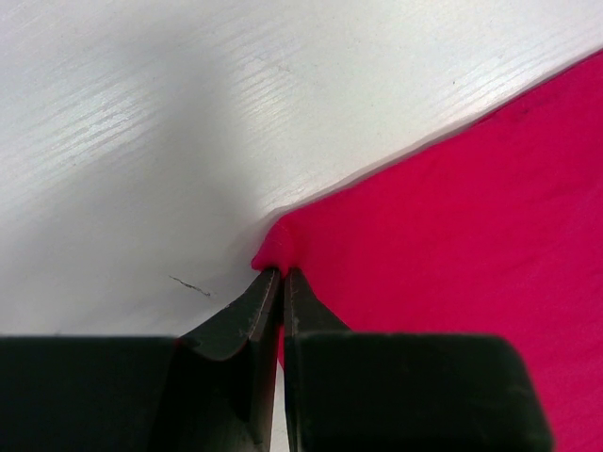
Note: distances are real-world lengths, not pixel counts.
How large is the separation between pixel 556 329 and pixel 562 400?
5.7 centimetres

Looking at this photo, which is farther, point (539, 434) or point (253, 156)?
point (253, 156)

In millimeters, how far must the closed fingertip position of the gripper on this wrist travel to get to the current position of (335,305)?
31

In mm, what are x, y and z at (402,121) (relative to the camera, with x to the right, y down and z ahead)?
(41, -44, 145)

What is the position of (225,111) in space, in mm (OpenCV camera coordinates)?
(-25, -42, 127)

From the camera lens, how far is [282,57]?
0.415 ft

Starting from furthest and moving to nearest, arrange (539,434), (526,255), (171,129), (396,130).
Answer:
(526,255) → (396,130) → (171,129) → (539,434)

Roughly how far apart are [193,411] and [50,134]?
0.386 ft

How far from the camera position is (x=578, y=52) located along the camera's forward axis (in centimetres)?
15.5

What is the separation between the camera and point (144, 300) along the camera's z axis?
0.142 metres

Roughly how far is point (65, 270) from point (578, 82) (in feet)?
0.725

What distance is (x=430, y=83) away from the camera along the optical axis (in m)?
0.143

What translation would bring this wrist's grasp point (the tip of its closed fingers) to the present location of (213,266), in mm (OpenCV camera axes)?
(-28, -4, -5)

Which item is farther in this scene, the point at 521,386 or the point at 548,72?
the point at 548,72

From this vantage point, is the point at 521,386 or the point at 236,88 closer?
the point at 521,386

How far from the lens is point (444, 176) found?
0.508 ft

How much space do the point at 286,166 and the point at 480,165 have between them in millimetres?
85

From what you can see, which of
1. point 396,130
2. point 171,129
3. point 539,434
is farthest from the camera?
point 396,130

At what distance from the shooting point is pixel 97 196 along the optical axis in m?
0.126

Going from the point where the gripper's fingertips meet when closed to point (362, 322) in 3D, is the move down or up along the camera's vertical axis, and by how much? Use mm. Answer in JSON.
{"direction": "down", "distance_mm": 25}

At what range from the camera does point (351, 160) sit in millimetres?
145

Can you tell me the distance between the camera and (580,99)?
16.0 cm

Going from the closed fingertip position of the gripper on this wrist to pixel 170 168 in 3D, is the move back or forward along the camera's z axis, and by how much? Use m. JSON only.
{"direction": "back", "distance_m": 0.021}

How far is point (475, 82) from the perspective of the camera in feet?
0.483

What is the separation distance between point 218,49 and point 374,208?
83mm

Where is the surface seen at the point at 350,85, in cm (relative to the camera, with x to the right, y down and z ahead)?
(1.9, -5.4, 13.5)

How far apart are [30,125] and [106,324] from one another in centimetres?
7.5
